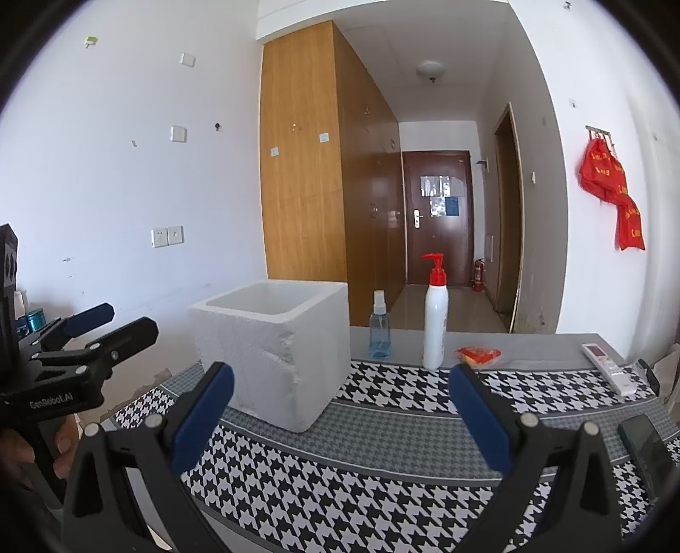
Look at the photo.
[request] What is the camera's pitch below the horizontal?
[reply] Approx. 11 degrees.
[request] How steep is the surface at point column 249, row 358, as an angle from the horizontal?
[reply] Approx. 90 degrees.
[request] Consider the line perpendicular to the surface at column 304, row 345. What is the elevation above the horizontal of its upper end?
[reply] Approx. 2 degrees.
